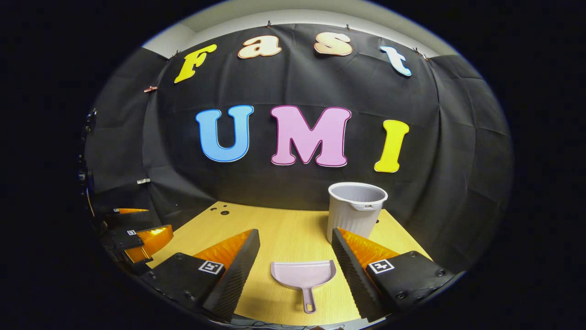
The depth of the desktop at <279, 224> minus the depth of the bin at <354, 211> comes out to 22cm.
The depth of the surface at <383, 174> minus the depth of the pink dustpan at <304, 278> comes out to 32cm.
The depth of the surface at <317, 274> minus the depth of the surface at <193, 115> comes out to -26cm.
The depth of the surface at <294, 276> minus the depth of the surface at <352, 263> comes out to 25cm.
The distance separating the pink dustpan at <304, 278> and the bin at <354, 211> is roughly 29cm.
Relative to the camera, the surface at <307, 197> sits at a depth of 71cm.
